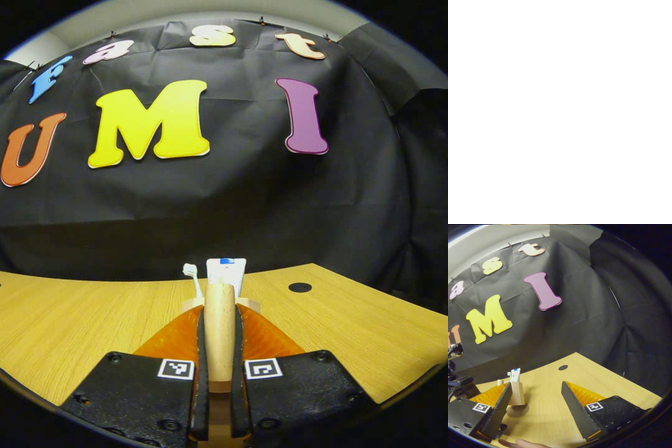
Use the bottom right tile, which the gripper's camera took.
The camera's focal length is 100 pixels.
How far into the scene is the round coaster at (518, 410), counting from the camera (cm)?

Approximately 22 centimeters.

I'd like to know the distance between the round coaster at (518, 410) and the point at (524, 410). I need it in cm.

That's roughly 3 centimeters.

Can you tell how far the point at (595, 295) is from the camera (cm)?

56 centimeters from the camera.

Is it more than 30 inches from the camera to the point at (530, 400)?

No

